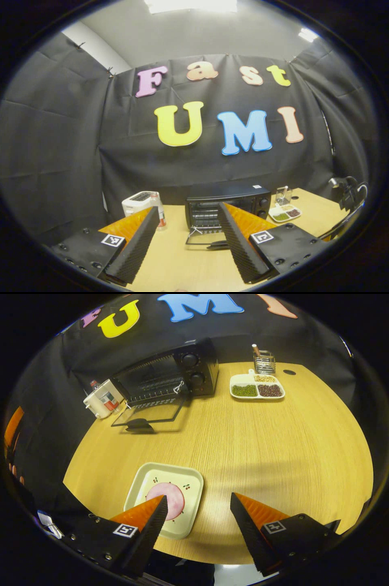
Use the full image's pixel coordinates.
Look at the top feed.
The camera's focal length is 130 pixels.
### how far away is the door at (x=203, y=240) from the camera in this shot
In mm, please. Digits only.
407

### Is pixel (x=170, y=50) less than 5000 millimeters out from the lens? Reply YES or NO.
YES

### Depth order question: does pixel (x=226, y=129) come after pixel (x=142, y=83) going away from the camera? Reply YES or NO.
NO

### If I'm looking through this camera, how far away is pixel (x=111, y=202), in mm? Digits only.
855

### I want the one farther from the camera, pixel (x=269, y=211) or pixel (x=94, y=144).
pixel (x=94, y=144)

